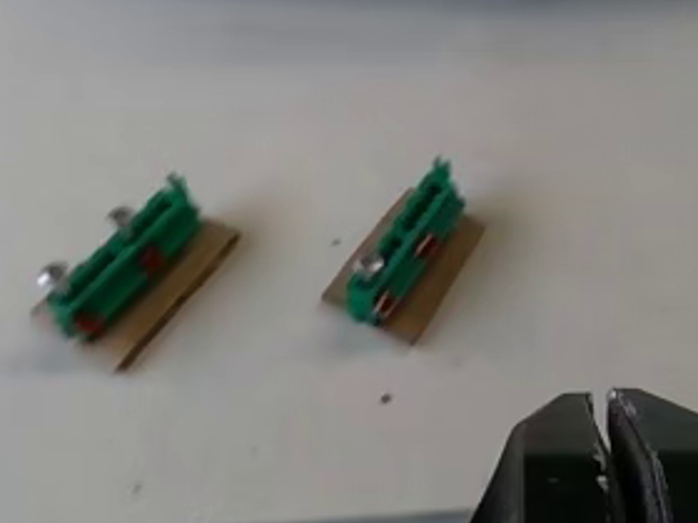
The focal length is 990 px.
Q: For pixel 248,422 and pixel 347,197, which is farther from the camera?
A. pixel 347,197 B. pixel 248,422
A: A
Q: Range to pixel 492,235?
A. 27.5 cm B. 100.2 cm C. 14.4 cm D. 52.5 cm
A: A
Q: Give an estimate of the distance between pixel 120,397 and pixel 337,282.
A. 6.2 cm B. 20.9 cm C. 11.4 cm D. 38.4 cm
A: A
